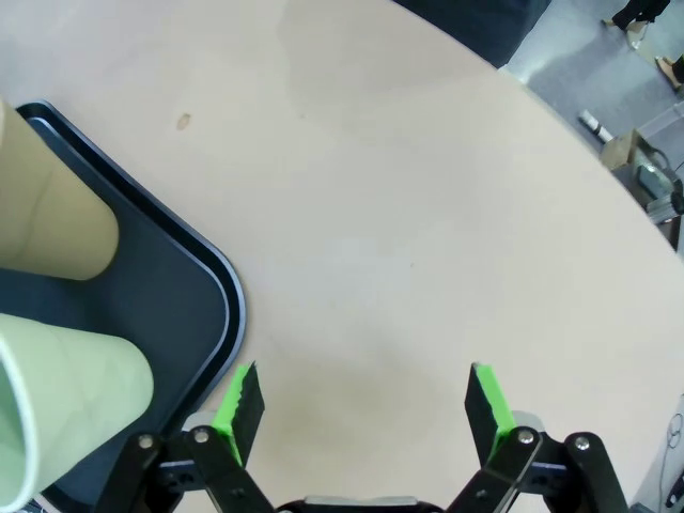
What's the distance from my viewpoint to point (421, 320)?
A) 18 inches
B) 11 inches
B
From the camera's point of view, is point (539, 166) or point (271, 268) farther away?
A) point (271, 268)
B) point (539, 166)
B
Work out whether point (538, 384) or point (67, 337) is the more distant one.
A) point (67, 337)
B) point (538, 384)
B
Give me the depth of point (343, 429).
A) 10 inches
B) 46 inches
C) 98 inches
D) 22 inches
A
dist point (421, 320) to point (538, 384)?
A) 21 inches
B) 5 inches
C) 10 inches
B
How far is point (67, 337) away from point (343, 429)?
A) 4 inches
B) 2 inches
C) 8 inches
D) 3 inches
C
